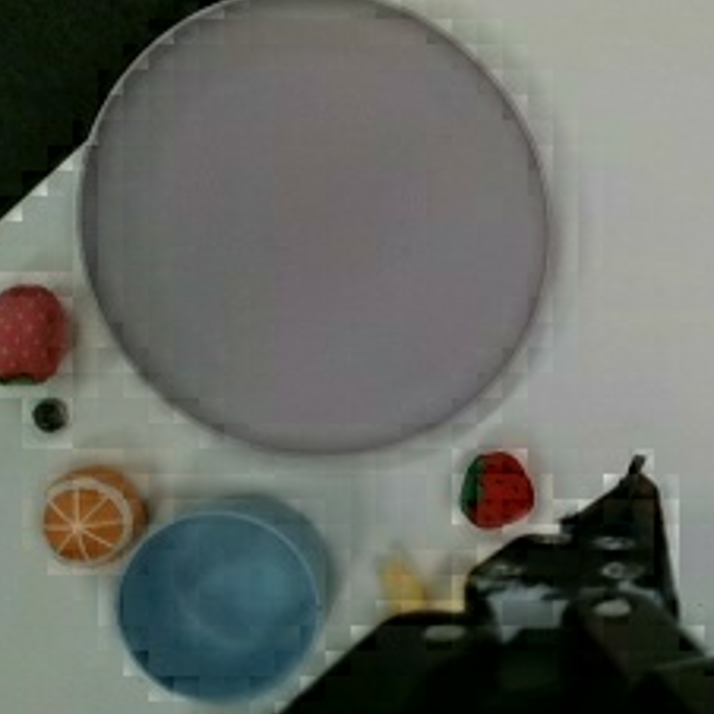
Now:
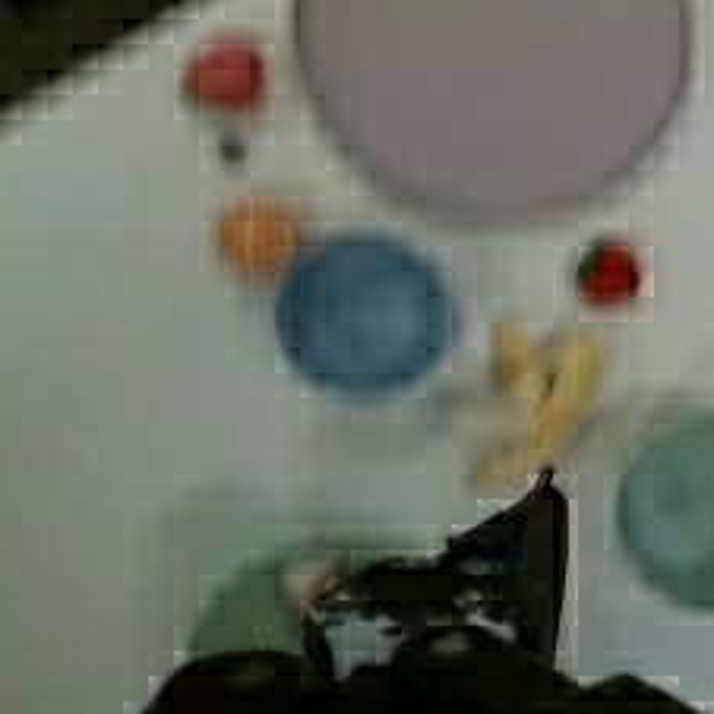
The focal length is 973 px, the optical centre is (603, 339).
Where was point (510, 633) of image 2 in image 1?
on the gripper
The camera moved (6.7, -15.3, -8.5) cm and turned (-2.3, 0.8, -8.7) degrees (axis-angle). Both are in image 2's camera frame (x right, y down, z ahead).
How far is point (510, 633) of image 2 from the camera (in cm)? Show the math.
Same point in image 1: it moves with the camera, so can't triangulate
Estimated depth ≈ 10.8 cm
